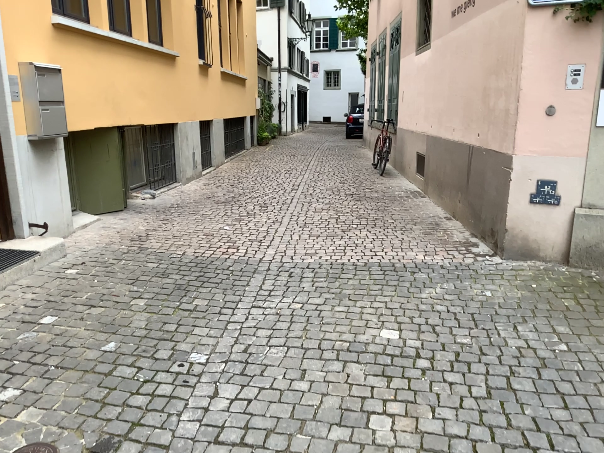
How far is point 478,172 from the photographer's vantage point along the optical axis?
4.92m

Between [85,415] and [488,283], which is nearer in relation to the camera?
[85,415]

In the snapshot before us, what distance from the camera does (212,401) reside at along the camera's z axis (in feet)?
7.99

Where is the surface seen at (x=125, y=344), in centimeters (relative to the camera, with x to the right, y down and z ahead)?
(-101, 69, 294)

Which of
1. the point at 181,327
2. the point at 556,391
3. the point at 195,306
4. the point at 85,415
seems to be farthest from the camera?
the point at 195,306

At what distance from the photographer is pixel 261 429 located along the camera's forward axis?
7.25ft

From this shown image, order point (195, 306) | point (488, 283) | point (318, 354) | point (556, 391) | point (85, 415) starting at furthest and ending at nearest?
point (488, 283), point (195, 306), point (318, 354), point (556, 391), point (85, 415)

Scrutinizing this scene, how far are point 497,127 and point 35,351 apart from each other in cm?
400

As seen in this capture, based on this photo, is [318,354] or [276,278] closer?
[318,354]

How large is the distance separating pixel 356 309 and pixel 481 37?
119 inches

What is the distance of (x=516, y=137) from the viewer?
417cm

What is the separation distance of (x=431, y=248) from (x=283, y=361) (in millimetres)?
2494

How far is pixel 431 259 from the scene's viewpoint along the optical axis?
14.7 ft

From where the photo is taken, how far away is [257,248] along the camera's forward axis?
498cm

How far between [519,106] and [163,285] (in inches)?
127

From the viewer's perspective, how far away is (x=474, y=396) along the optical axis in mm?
2412

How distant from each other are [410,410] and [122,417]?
1.32 metres

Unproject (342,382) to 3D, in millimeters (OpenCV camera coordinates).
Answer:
(232, 799, 2572)

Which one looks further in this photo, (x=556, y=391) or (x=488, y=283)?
(x=488, y=283)

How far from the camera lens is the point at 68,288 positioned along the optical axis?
12.2ft

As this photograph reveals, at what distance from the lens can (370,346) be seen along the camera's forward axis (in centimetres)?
293

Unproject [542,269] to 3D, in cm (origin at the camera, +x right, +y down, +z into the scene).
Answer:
(202, 35, 411)

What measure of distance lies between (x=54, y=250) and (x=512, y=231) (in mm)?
4036
